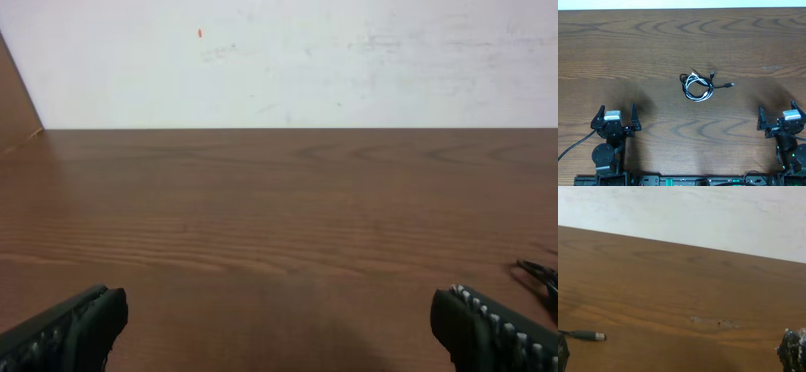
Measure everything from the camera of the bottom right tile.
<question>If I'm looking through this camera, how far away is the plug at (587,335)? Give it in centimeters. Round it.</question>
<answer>It's roughly 29 centimeters from the lens.</answer>
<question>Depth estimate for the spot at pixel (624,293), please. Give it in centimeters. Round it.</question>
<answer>Looks like 39 centimeters.</answer>
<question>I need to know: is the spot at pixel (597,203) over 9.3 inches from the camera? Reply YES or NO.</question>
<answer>YES</answer>
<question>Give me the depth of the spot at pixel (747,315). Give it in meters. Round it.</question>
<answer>About 0.38 meters from the camera.</answer>
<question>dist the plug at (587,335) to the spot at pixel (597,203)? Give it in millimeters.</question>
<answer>Estimated: 417 millimeters.</answer>
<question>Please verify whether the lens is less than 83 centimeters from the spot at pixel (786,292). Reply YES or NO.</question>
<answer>YES</answer>
